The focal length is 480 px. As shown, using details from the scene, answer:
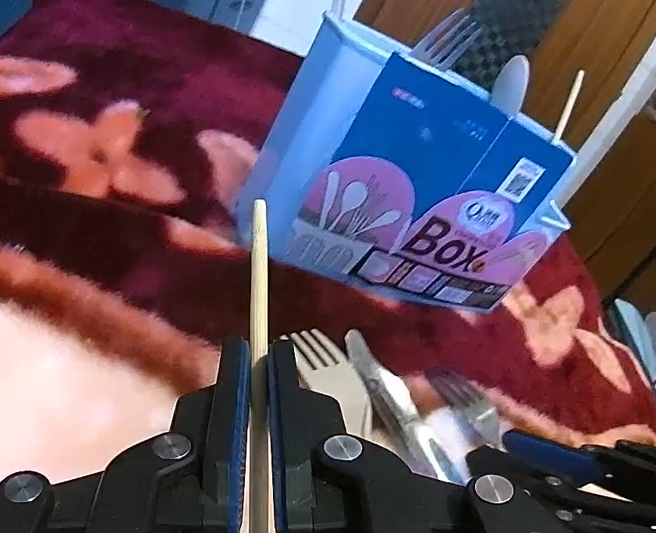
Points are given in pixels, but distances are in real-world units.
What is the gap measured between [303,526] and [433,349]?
196 millimetres

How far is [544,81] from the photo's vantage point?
137.0 cm

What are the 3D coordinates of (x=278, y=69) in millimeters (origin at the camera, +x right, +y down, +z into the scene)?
(-45, -188, 434)

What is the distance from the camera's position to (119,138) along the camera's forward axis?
24.8 centimetres

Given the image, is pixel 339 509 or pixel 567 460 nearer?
pixel 339 509

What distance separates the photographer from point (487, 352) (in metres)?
0.279

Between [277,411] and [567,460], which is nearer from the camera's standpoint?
[277,411]

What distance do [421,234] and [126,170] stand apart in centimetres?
16.1

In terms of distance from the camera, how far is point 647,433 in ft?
1.031

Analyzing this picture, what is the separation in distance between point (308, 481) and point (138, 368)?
10.6 cm

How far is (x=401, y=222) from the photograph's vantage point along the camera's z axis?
0.236 metres

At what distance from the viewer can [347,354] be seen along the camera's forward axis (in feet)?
0.715

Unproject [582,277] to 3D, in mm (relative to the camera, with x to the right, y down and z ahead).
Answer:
(267, 16, 454)

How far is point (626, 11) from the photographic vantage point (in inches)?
45.61

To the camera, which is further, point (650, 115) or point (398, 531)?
point (650, 115)

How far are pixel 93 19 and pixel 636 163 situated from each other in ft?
4.390

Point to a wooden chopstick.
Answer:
(257, 442)

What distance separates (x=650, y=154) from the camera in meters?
1.079
